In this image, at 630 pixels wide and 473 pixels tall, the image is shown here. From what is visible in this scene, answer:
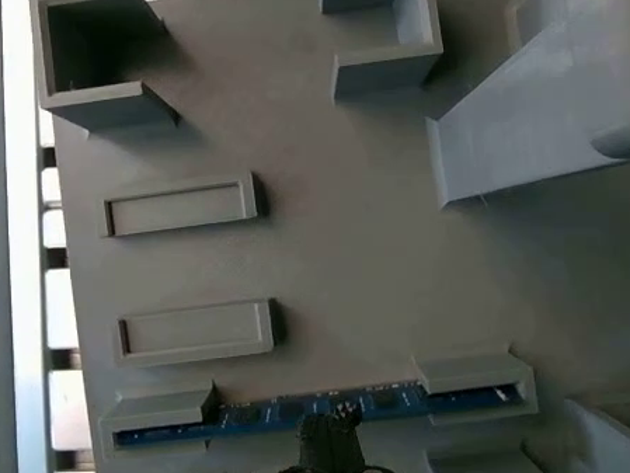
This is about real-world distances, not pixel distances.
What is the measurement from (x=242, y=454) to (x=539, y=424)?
111 mm

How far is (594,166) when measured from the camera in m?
0.091

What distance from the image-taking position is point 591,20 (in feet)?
0.250

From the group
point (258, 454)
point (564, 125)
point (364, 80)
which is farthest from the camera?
point (258, 454)

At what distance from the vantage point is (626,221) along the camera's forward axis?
0.209 meters

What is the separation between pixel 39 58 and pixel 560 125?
0.497ft

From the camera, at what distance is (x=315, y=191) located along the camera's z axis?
0.677 feet

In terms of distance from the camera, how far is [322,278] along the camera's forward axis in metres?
0.207

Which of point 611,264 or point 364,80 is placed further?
point 611,264

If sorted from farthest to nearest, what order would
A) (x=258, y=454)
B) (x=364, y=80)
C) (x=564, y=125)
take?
(x=258, y=454) > (x=364, y=80) > (x=564, y=125)

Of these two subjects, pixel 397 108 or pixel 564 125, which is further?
pixel 397 108

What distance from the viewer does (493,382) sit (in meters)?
0.185

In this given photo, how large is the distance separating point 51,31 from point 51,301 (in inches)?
4.01

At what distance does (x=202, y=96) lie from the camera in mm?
206

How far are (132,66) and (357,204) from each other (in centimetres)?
9.9

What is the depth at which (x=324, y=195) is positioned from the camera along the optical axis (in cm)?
20.6

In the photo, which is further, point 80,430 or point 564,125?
point 80,430

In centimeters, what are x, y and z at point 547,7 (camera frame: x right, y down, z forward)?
(7.6, -7.4, 18.0)

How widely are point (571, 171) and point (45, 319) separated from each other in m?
0.195

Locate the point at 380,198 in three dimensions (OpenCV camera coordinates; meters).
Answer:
(0.024, -0.014, 0.207)

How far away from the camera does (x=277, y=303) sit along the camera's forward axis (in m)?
0.207

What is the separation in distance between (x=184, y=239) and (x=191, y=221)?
13mm

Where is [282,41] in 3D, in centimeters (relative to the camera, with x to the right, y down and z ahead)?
(-1.2, -7.3, 20.5)
